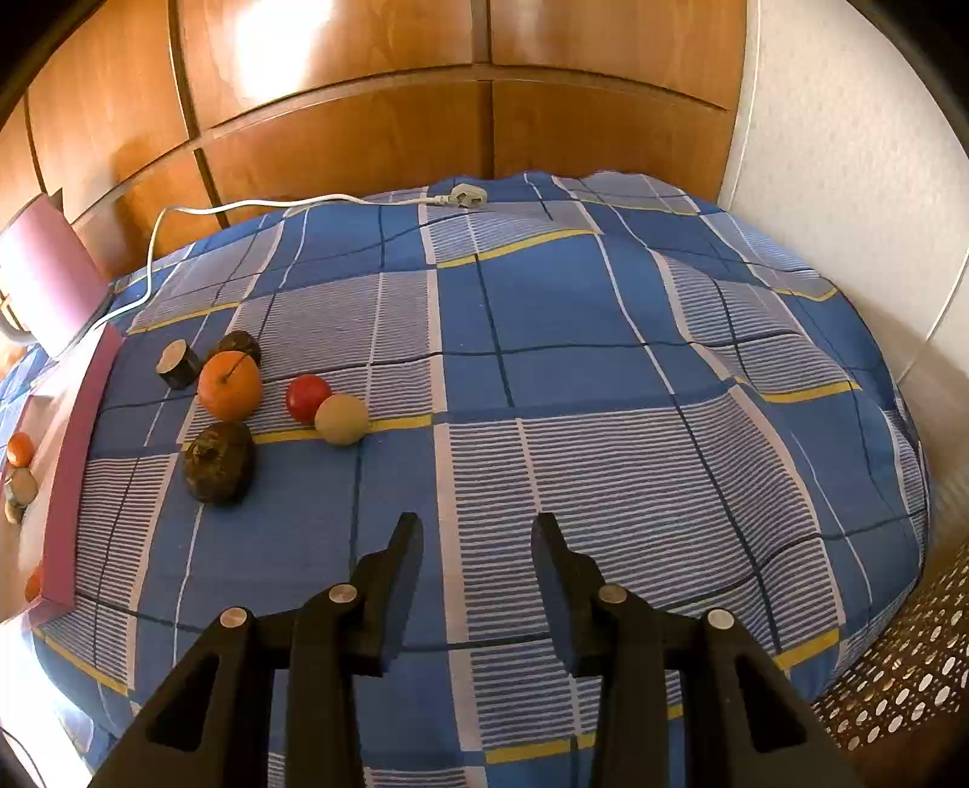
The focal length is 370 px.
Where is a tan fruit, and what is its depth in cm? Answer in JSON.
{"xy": [341, 420], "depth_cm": 16.8}
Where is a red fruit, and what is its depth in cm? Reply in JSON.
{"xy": [307, 399], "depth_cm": 17.5}
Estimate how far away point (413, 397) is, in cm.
19.7
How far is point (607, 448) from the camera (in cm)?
17.3
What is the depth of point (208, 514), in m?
0.153
